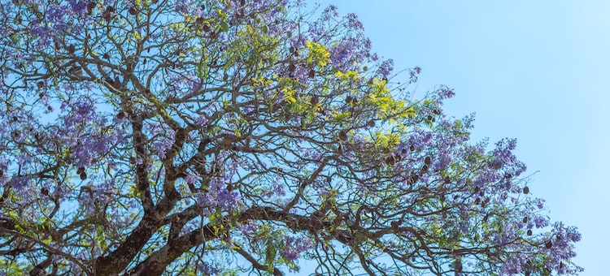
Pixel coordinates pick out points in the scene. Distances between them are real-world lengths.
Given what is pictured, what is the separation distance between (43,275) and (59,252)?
1.87 m

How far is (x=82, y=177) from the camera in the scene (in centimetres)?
735

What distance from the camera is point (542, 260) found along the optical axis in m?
7.47

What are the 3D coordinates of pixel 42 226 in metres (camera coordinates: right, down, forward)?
(-3.00, 1.01, 7.95)

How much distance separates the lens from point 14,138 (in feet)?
27.0

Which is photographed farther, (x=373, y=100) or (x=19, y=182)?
(x=19, y=182)

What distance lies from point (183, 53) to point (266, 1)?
3.82 feet

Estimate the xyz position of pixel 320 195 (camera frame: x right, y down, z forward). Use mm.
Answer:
(171, 620, 7508)

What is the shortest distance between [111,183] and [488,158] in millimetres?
4450

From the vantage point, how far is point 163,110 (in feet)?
21.4

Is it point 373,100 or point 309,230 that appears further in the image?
point 309,230

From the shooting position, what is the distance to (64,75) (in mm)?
7504

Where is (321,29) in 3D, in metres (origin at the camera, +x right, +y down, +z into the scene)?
(0.21, -1.38, 8.86)

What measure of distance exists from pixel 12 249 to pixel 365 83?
515 centimetres

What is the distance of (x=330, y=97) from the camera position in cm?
686

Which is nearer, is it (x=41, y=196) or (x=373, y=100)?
(x=373, y=100)

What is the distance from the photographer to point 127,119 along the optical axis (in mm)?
7629

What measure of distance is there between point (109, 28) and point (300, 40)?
214cm

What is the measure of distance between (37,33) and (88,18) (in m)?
0.57

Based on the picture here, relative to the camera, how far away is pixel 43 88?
26.9 feet

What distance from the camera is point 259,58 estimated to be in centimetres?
667
